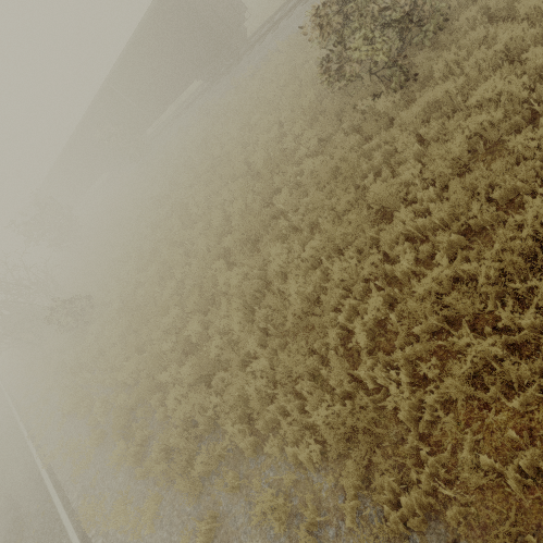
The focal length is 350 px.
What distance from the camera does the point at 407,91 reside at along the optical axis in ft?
26.9

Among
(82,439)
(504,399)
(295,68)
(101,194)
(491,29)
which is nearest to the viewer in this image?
(504,399)

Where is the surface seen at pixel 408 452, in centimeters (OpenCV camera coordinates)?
(177, 232, 452)

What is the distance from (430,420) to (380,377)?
0.81 metres

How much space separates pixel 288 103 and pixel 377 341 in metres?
9.55

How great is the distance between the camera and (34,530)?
10.5 metres

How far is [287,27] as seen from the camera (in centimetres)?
1650

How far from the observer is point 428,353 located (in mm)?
5073

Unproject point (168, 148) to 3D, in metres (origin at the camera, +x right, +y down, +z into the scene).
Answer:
(-6.88, -8.20, 23.05)

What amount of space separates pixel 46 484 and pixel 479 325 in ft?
45.9

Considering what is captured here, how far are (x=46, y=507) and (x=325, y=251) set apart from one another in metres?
11.7

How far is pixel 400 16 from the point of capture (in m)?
6.89

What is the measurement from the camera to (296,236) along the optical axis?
27.0 feet

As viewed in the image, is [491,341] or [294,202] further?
[294,202]

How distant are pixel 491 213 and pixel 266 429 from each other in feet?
17.2

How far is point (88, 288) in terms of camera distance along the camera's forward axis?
21183 millimetres

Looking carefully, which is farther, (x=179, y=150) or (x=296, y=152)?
(x=179, y=150)

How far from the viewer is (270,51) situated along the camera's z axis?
16595 mm

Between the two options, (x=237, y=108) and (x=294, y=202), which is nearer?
(x=294, y=202)

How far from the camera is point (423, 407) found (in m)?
4.77

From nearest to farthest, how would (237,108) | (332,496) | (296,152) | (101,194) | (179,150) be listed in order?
1. (332,496)
2. (296,152)
3. (237,108)
4. (179,150)
5. (101,194)

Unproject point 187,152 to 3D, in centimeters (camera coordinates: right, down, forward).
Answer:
(-455, -646, 1882)

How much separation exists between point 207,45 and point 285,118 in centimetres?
1079
